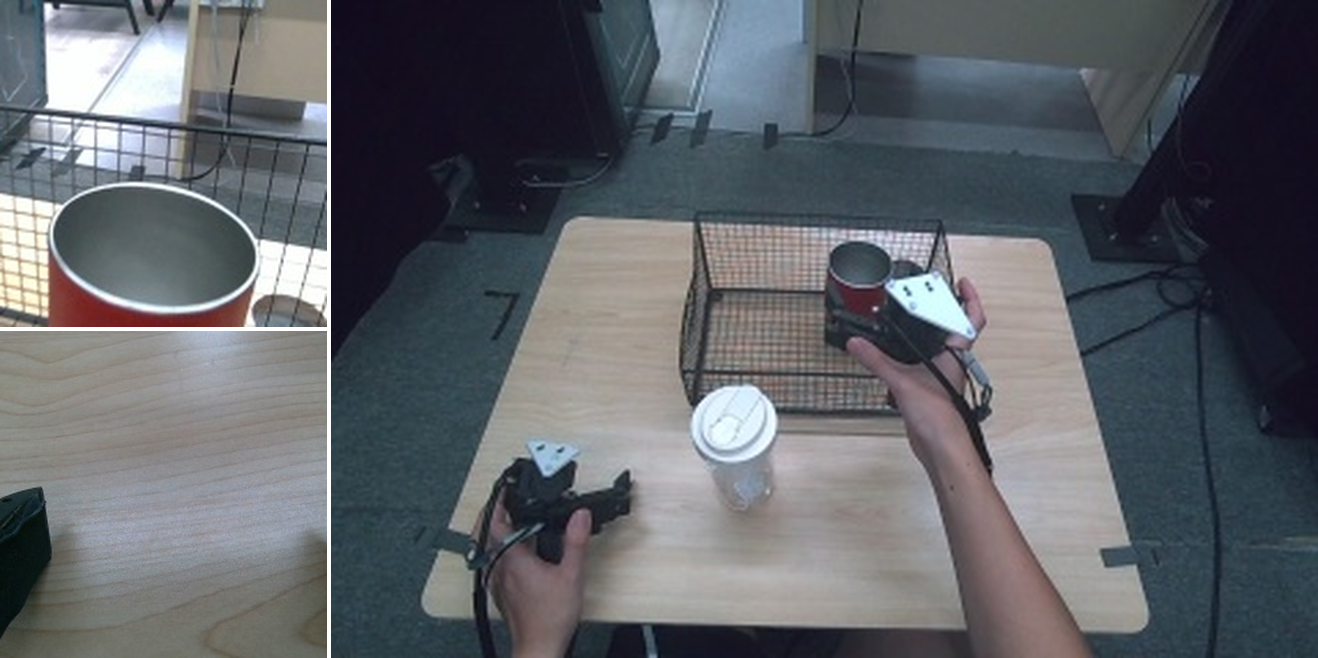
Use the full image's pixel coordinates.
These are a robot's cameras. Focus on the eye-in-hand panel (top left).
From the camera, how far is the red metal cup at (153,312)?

17.4 cm.

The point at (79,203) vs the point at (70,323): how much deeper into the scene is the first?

4.0 cm.

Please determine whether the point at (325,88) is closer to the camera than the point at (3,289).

No.

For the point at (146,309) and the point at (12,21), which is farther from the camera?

The point at (12,21).

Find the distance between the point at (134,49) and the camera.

295.5 cm.

